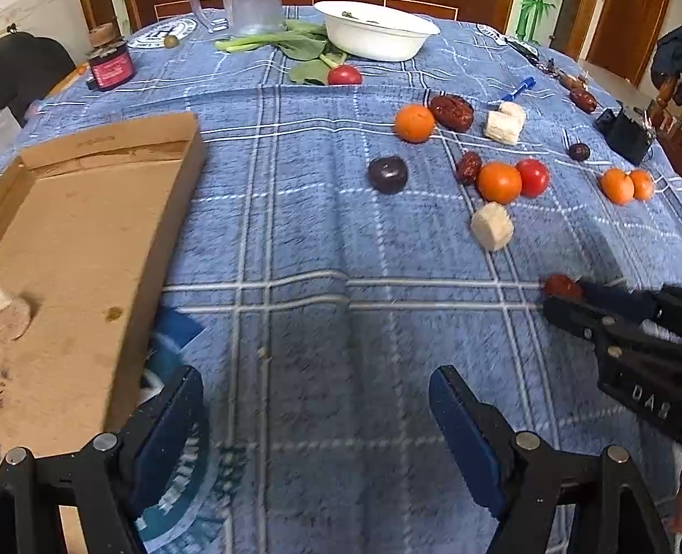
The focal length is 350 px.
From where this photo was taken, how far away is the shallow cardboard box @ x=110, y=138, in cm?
I'd estimate 21.6 centimetres.
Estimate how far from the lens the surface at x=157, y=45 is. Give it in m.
The surface at x=157, y=45 sits about 0.401 metres away.
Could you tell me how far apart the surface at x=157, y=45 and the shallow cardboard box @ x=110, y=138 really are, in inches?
Roughly 13.1 inches.
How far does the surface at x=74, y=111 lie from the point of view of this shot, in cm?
Looks like 28.8 centimetres.
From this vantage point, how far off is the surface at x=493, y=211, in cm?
19.2 centimetres.
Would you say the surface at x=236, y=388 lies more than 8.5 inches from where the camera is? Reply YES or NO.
NO
